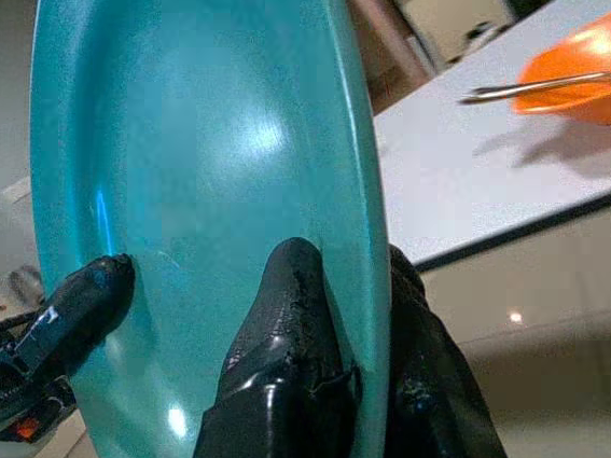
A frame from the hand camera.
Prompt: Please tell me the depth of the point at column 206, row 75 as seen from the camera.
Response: 12.6cm

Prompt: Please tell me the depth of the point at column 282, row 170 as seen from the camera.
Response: 10.6cm

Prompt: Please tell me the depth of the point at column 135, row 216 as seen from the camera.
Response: 18.2cm

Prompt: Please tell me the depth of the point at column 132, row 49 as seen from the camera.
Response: 15.5cm

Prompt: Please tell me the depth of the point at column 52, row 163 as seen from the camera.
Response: 19.8cm

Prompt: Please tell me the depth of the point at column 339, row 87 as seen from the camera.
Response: 6.1cm

